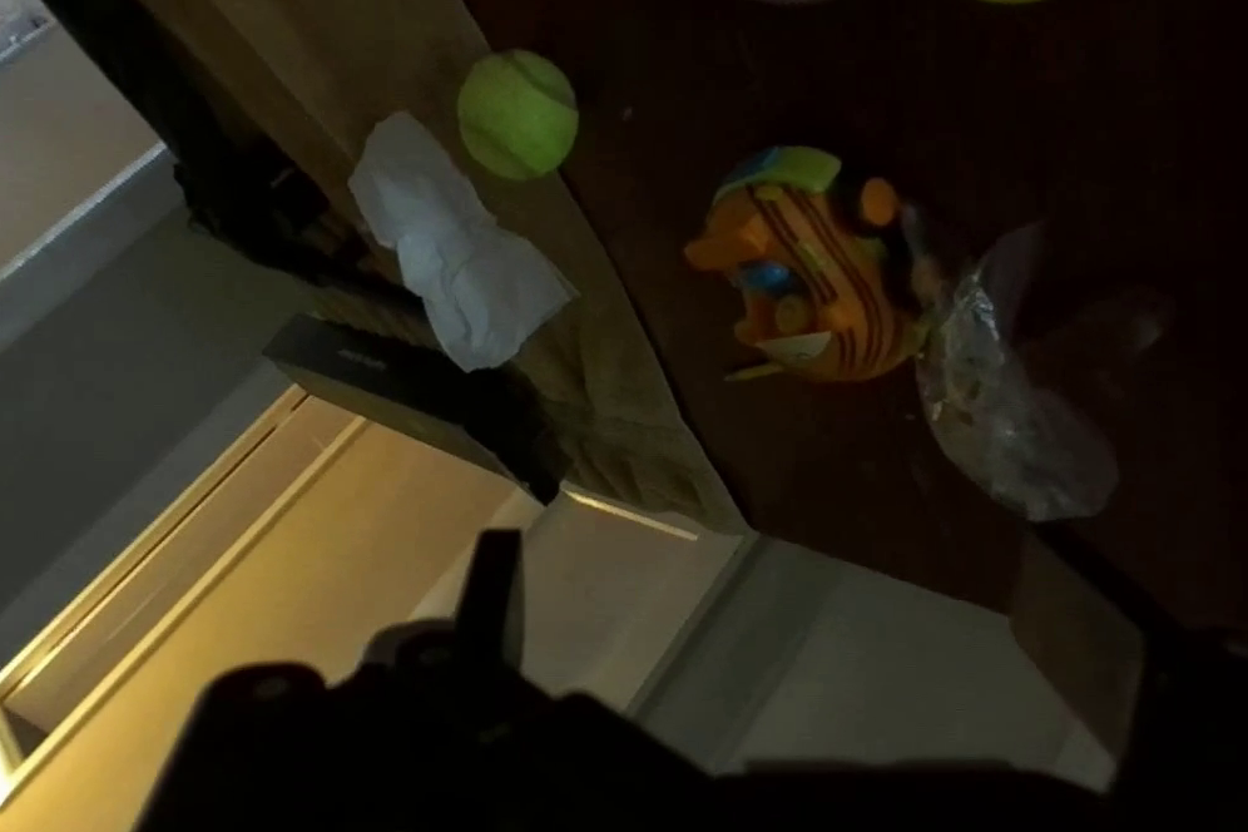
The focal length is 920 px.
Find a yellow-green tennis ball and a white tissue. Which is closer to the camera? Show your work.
Yellow-green tennis ball: at (514, 103), depth ≈ 45.4 cm
White tissue: at (486, 282), depth ≈ 62.7 cm
Compare the depths: 45.4 < 62.7
Closer: yellow-green tennis ball
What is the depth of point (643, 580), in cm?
235.4
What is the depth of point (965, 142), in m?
0.368
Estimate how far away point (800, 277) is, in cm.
41.3
